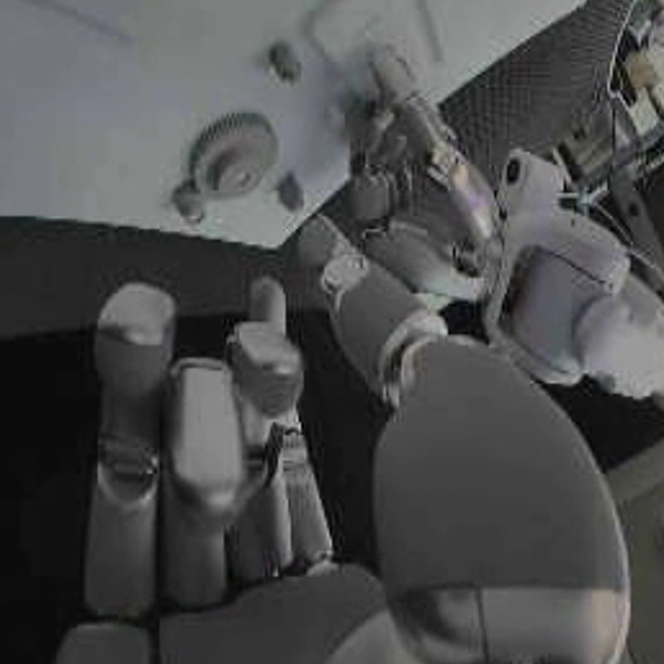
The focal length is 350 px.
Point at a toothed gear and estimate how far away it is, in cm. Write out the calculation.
Location: (235, 153)
Opposite edges: (234, 114), (234, 196)
Size in pixels = 196 - 114 = 82 px
Actual size: about 4.5 cm
Distance = focal length * actual size / size in pixels = 350 * 4.5 / 82 = 19.2 cm
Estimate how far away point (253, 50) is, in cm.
15.4
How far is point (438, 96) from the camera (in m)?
0.272
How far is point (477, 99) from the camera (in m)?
0.303
